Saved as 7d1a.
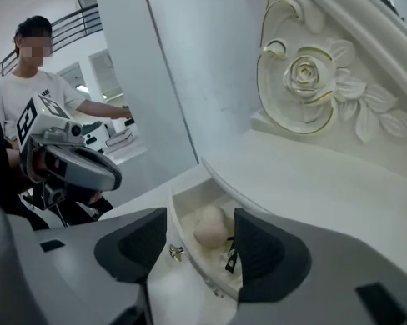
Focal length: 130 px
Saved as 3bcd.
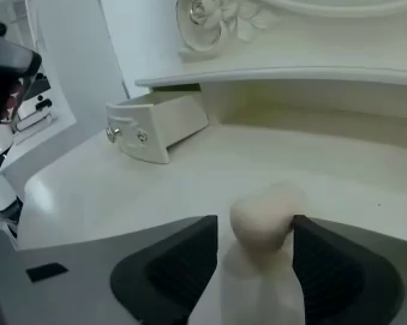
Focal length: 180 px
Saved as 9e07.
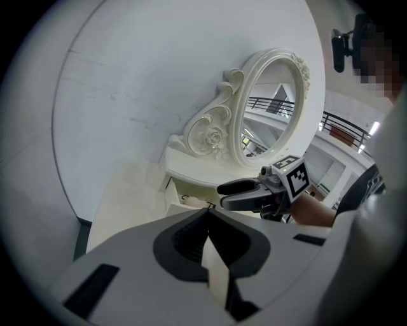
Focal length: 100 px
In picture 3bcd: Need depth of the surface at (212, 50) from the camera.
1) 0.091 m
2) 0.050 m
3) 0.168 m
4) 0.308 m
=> 4
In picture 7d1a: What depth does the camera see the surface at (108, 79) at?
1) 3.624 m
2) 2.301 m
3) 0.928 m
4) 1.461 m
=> 2
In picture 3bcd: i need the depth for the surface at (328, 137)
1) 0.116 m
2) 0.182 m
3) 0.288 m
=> 2
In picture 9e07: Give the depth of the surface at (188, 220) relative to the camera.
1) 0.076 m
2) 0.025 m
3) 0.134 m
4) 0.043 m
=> 1
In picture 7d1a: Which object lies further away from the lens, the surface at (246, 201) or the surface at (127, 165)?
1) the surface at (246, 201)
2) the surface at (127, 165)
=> 2
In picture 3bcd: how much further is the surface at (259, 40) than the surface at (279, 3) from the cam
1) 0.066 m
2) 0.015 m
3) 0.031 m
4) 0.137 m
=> 1
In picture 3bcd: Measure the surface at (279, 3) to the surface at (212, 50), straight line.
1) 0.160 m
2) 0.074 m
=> 1
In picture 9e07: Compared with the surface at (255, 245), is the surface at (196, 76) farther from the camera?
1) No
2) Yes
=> 2
